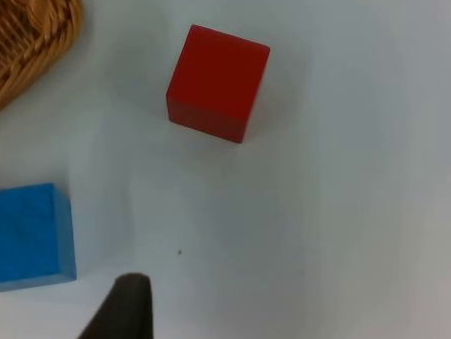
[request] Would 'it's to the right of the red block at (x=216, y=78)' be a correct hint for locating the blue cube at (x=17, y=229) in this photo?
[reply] No.
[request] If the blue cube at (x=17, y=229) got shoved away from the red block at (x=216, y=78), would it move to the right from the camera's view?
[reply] No.
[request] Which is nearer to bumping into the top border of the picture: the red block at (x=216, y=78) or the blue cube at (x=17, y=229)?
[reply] The red block.
